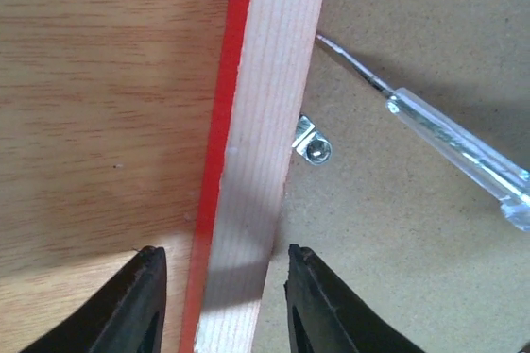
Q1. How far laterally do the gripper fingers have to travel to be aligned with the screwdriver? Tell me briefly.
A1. My estimate is 0.062 metres right.

